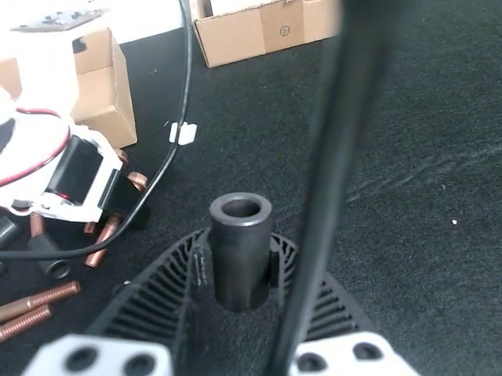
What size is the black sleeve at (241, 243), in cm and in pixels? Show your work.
Actual size ≈ 4.1 cm
Edges: (237, 192), (248, 310)
Size in the image = √((248 − 237)² + (310 − 192)²) = 119 px
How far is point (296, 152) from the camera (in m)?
0.27
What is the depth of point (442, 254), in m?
0.20
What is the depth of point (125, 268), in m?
0.24
